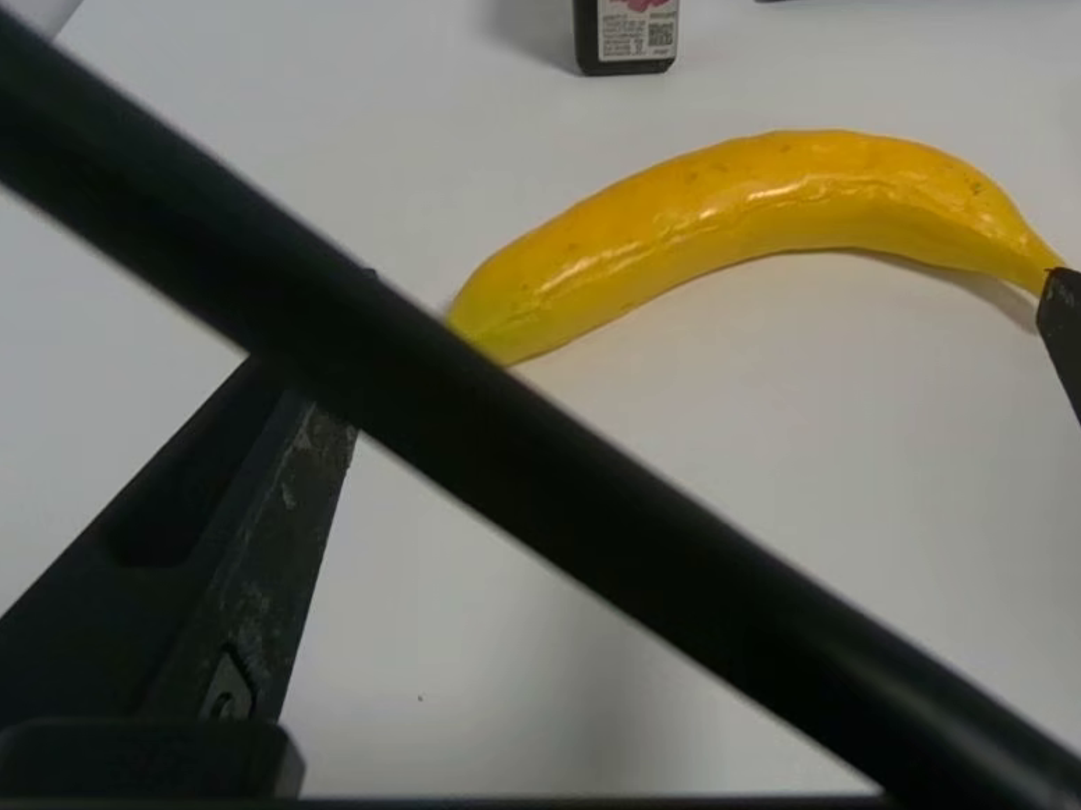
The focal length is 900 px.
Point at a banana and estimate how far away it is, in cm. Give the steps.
Pixel: (754, 216)
Edges: (474, 272), (1009, 199)
Size in the image = √((1009 - 474)² + (272 - 199)²) = 540 px
Physical size ≈ 16.9 cm
Depth = focal length × physical size / size in the image = 900 × 16.9 / 540 = 28.2 cm
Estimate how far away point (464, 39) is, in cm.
39.1
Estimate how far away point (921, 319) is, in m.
0.29
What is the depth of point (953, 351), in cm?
27.8
